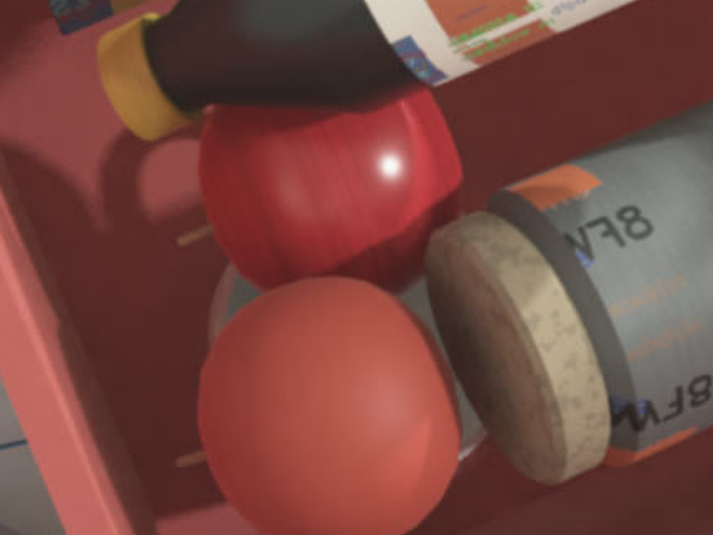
Out of the point at (695, 436) and the jar at pixel (695, 266), closest to the camera is the jar at pixel (695, 266).
The 3D distance between the point at (254, 525) and the jar at pixel (695, 266) comes to 122 mm.
The camera sees the point at (108, 38) at a depth of 429 mm.
Of the two, the point at (151, 137) and the point at (131, 215), the farther is the point at (131, 215).
Taking depth into account, the point at (695, 436) and the point at (151, 137) are 246 mm apart.
In camera coordinates, the point at (535, 408) has a depth of 414 mm.
The z-distance from the camera to the point at (629, 225) is 411 mm.
